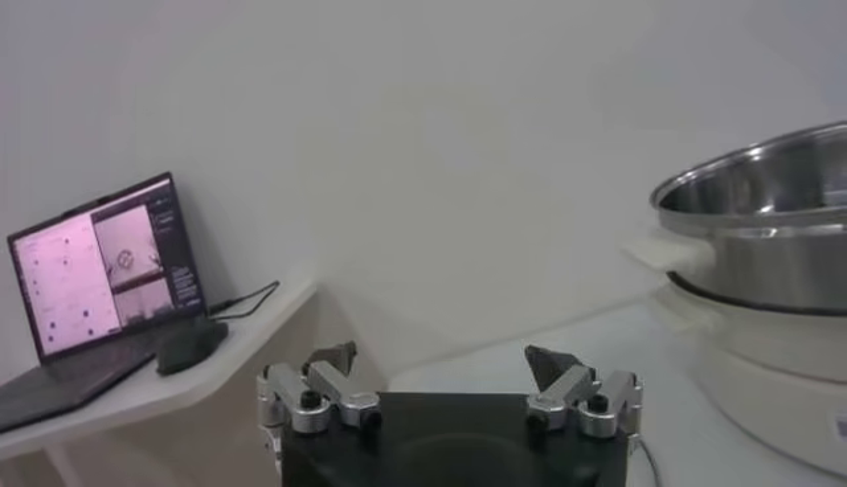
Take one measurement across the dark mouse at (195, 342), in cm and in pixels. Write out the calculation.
Physical span ≈ 9.3 cm
Endpoints: (157, 366), (226, 324)
Apparent span = √((226 - 157)² + (366 - 324)²) = 81 px
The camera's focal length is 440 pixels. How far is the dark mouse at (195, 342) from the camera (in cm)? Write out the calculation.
Depth = focal length × physical span / apparent span = 440 × 9.3 / 81 = 50.5 cm
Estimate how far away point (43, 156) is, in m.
0.769
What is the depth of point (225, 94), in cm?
70.4
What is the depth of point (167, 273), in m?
0.737
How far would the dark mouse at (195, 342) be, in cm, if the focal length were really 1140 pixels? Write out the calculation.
Depth = focal length × physical span / apparent span = 1140 × 9.3 / 81 = 130.9 cm
